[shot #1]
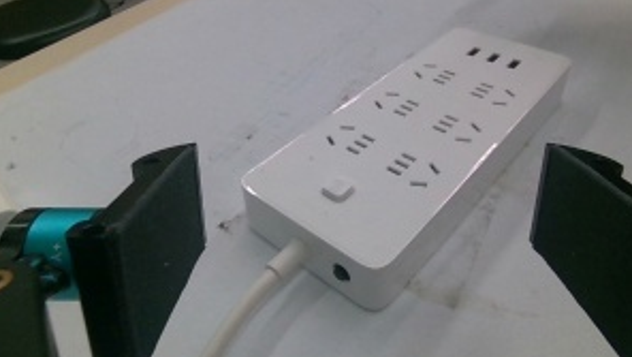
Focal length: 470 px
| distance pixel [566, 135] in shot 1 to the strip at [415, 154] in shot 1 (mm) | 118 |
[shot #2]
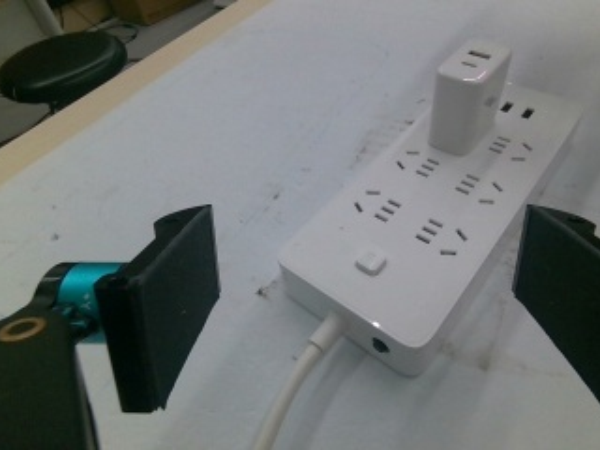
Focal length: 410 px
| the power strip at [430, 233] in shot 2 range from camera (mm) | 202 |
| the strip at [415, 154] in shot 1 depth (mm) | 231 |
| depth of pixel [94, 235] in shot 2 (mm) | 279 |
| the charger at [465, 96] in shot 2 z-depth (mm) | 214 |
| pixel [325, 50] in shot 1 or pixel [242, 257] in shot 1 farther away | pixel [325, 50] in shot 1 |
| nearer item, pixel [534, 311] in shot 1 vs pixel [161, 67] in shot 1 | pixel [534, 311] in shot 1 |
